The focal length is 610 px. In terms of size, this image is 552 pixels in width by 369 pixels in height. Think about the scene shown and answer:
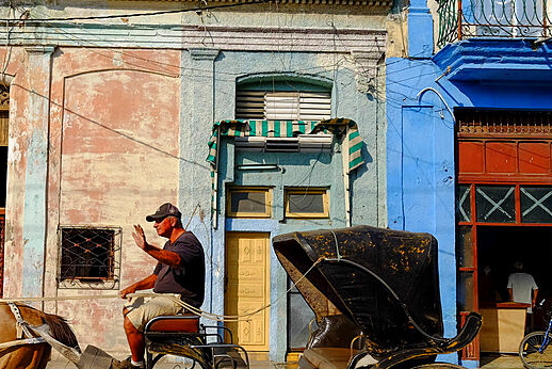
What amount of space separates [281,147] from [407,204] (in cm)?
240

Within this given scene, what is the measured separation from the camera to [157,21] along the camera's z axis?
1101 centimetres

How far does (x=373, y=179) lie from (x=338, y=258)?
7164 mm

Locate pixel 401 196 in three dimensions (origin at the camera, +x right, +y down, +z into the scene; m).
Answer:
(2.15, 0.23, 11.11)

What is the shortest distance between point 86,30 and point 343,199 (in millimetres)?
5482

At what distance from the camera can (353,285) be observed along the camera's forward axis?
4.23 m

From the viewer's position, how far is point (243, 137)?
10.9 meters

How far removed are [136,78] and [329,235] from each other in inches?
295

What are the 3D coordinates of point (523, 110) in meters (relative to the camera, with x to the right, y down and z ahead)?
(4.30, -1.27, 11.60)

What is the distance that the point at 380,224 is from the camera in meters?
11.0

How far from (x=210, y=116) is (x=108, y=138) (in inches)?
72.9

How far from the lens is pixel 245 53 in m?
11.2

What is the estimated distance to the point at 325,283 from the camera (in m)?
4.99

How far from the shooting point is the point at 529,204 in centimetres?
1142

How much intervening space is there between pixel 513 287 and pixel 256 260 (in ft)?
16.3

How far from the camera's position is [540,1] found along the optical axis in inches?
464

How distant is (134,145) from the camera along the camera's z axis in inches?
421

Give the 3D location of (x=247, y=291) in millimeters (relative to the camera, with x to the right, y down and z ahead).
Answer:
(-511, 1906, 10823)
